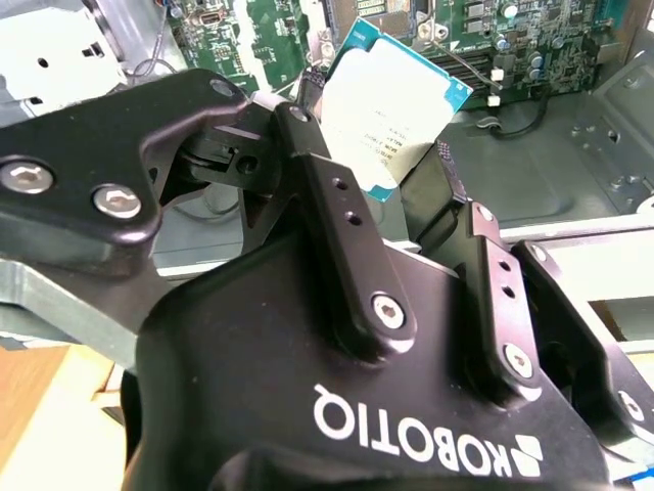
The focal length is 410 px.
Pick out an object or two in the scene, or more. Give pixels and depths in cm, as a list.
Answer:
- cpu (393, 108): 13.0 cm

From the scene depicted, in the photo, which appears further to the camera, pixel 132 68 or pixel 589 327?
pixel 132 68

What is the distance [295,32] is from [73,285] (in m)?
0.28

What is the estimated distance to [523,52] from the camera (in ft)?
0.96

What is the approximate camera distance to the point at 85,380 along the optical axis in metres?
1.05

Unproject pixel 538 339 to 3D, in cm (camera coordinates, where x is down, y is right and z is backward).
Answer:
(2.4, 5.3, -10.1)

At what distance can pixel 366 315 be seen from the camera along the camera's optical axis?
5.9 centimetres

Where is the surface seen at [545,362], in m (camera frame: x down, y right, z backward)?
(0.028, 0.053, -0.097)

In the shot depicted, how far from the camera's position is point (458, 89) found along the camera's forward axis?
13.2 centimetres

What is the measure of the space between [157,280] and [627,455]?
0.09 m

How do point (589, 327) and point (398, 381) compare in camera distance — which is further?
point (589, 327)

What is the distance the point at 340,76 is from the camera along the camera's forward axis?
0.407 feet

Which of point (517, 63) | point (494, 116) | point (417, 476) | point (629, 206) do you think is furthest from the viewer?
point (494, 116)

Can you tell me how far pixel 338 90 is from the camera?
12.5cm

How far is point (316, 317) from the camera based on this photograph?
0.06 metres

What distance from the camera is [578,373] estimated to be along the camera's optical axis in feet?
0.29

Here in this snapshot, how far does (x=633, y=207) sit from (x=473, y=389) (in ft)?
0.74

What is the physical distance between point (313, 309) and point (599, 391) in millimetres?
61
